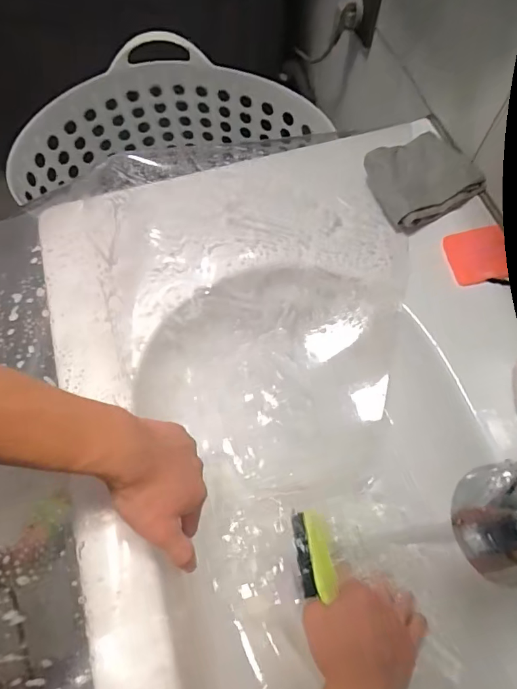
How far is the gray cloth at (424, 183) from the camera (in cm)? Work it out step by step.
Edges: (379, 206), (467, 157)
Actual size ≈ 11.3 cm
Apparent size = √((467 - 379)² + (206 - 157)²) = 101 px
Focal length ≈ 450 px
Distance = focal length × actual size / apparent size = 450 × 11.3 / 101 = 50.3 cm
